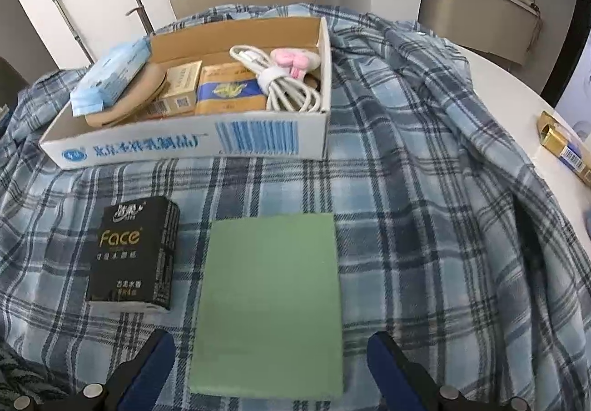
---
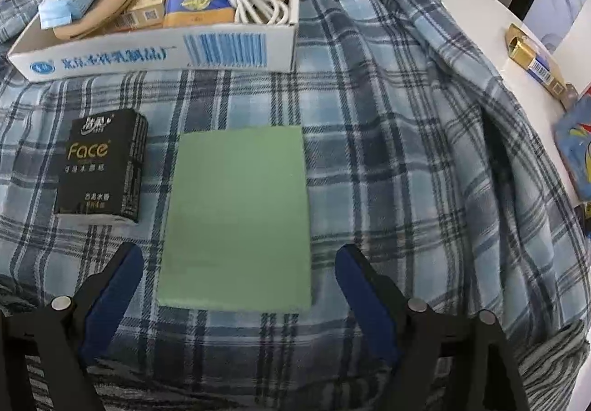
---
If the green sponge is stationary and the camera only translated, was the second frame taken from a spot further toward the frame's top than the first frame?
no
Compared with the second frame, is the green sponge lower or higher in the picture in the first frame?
lower
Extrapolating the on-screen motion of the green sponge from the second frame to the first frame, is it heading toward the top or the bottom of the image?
the bottom
